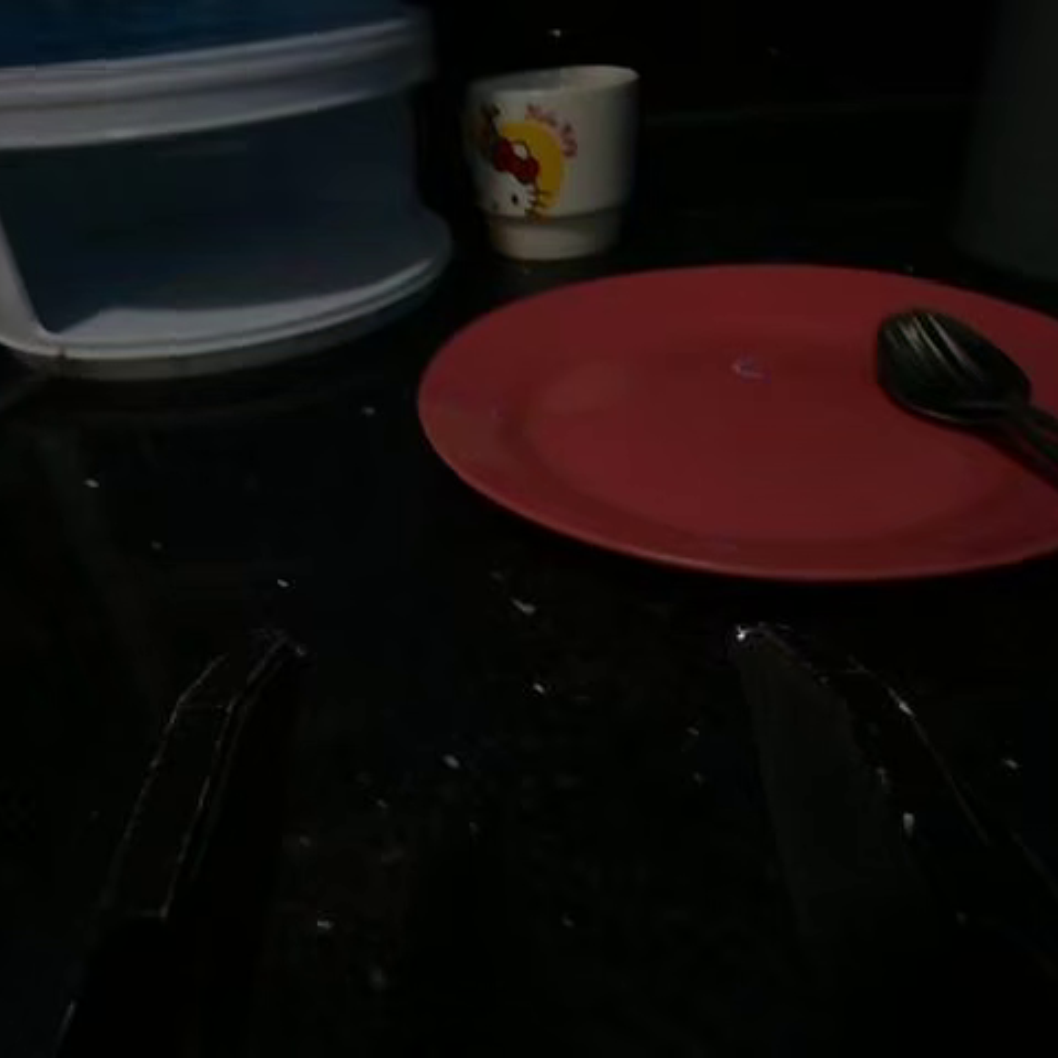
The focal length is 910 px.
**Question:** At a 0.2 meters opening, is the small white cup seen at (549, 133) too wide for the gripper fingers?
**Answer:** no

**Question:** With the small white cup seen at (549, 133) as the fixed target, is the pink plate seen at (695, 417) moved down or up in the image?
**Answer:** up

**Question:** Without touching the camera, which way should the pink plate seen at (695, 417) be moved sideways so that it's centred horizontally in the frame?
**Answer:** left

